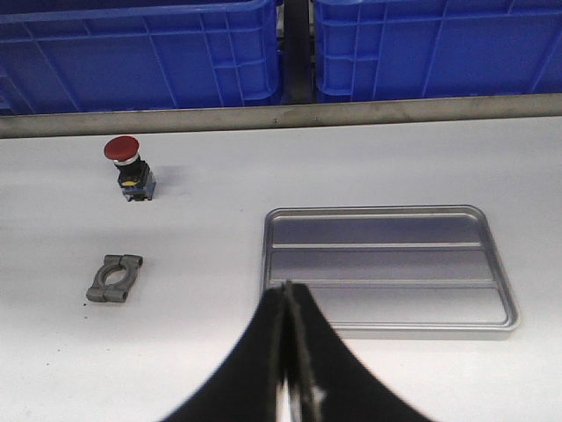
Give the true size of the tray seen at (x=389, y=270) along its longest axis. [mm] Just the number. 230
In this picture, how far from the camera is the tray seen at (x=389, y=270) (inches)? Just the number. 16.9
